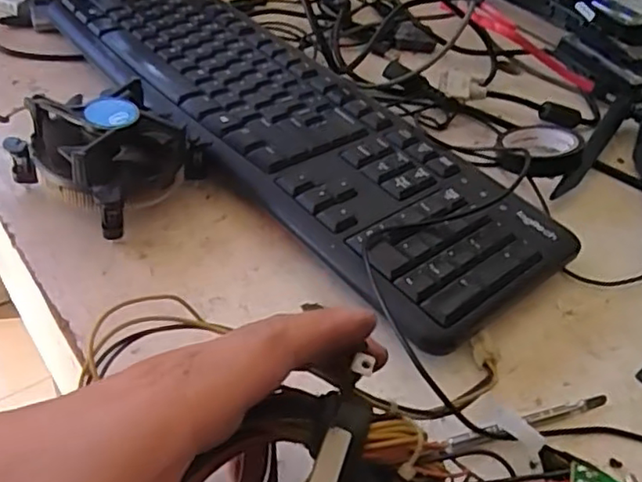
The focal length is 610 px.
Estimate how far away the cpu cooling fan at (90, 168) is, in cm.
37.0
